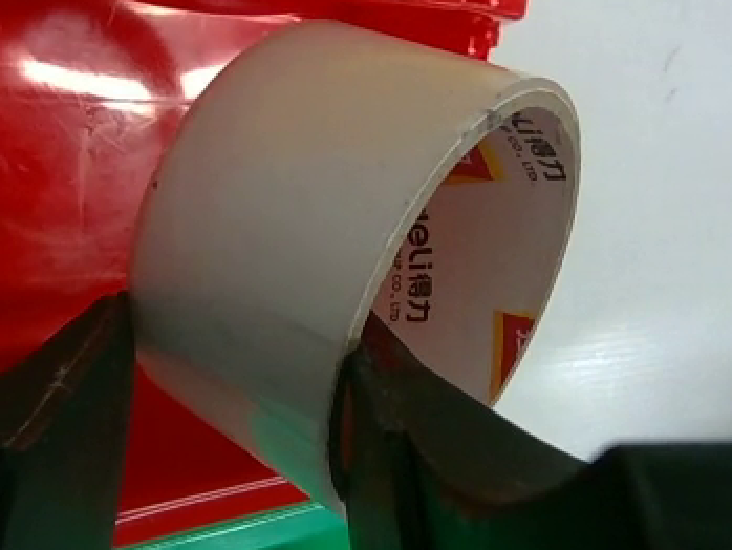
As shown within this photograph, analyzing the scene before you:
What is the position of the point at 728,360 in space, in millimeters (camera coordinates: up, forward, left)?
(-44, 464, -192)

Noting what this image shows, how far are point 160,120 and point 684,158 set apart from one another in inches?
10.36

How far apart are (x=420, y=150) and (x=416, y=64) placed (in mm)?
22

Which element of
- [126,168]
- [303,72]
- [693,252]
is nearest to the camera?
[303,72]

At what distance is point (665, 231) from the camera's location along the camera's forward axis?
1.278 feet

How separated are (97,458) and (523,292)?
0.324 feet

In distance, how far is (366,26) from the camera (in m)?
0.18

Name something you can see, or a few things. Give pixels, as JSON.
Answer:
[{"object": "whitish tape ring", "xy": [324, 238]}]

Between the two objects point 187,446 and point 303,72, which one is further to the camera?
point 187,446

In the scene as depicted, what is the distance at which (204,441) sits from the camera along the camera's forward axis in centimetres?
17.4

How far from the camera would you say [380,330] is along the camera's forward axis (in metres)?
0.13

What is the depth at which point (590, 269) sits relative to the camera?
1.191 ft

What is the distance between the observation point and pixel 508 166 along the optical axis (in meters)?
0.17

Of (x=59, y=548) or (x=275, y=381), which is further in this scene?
(x=275, y=381)

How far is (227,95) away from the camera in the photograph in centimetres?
13.6

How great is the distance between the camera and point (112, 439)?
0.13 meters

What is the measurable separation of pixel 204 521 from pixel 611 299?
0.26 m

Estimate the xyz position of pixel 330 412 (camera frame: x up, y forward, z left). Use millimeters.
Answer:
(-20, 121, 5)
